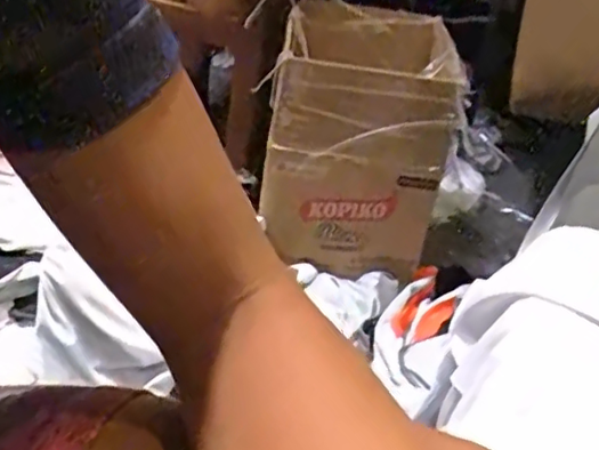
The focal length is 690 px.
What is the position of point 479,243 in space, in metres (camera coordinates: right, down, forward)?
(0.378, 0.039, 1.440)

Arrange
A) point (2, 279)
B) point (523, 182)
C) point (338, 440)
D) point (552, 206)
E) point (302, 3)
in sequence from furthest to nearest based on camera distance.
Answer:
point (523, 182)
point (302, 3)
point (552, 206)
point (2, 279)
point (338, 440)

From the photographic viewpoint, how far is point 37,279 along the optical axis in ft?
2.704

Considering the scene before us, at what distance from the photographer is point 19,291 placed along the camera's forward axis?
33.02 inches

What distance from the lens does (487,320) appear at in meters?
0.562

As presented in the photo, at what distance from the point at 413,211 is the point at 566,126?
0.937 ft

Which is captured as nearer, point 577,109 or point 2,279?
point 2,279

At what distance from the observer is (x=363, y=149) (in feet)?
3.293

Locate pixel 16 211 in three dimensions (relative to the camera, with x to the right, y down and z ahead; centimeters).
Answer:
(-34.7, -1.6, 85.3)

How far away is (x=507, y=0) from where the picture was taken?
1.430 meters

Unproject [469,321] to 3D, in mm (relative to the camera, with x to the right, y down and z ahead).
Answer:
(144, 82, 582)

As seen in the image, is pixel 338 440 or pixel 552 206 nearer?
pixel 338 440

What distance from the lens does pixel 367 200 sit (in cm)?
102.4

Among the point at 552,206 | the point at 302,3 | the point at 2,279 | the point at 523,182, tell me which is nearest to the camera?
the point at 2,279

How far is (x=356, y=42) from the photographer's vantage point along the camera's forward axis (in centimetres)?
106.7

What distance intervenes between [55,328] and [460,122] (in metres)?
0.587

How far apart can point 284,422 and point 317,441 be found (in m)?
0.012

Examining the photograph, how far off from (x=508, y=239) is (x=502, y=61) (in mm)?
343

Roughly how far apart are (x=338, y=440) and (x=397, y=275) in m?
0.839

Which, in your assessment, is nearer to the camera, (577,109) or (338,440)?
(338,440)

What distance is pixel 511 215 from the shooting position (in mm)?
1332

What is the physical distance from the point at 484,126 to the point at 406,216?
1.680 feet

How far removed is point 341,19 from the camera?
1.086 m
